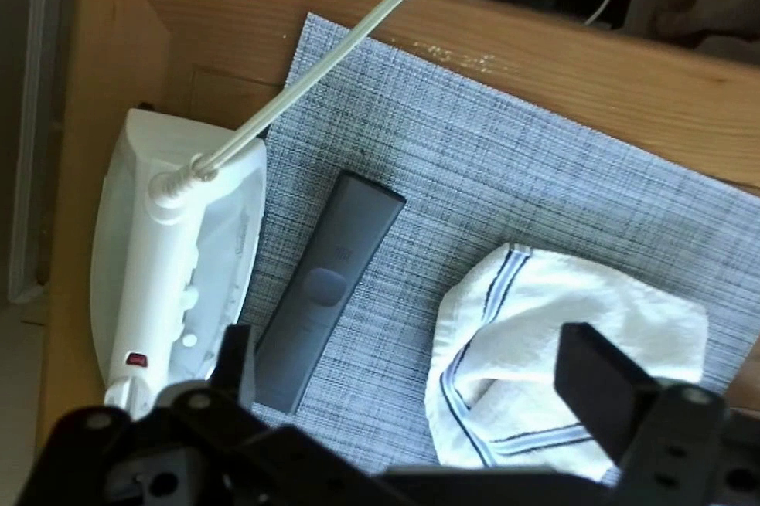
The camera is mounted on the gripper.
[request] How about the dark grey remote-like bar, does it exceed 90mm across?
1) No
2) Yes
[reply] 1) No
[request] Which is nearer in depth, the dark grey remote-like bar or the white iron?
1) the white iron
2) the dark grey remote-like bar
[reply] 1) the white iron
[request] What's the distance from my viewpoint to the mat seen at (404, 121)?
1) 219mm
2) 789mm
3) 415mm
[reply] 3) 415mm
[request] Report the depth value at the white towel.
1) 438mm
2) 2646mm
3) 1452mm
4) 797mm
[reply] 1) 438mm
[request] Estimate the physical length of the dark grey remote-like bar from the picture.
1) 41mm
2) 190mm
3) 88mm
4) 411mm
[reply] 2) 190mm
